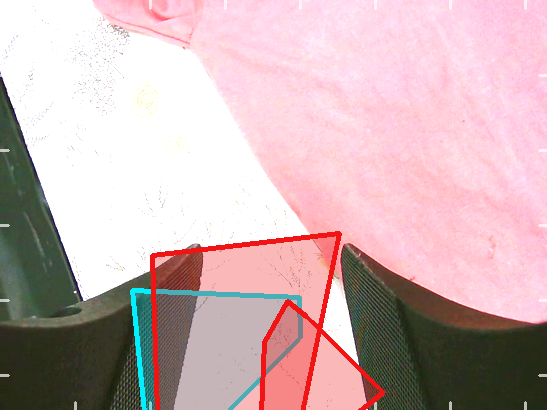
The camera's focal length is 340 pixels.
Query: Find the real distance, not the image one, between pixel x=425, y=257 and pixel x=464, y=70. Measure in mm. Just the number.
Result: 123
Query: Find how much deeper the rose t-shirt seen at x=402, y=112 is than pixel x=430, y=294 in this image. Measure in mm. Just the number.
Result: 128
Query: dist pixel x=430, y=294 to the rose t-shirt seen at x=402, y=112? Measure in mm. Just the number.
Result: 160
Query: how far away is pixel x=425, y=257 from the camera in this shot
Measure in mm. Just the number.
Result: 209
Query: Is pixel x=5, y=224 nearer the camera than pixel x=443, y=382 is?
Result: No
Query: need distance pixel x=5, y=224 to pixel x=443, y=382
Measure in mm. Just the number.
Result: 325
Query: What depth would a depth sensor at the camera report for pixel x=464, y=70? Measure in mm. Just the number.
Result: 213
